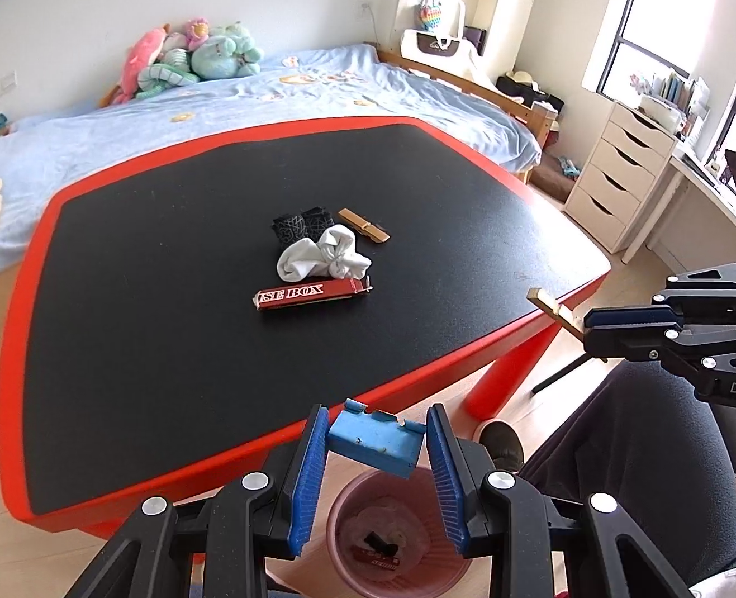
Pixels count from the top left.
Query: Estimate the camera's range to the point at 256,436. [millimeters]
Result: 196 millimeters.
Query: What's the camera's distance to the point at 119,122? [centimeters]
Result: 77.3 centimeters.
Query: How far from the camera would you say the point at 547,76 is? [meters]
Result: 1.725 meters.
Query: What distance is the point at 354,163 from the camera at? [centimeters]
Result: 46.0 centimeters.
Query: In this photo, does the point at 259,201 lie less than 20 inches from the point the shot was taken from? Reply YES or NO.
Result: YES.
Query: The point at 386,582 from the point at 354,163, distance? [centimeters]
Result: 67.4 centimeters.
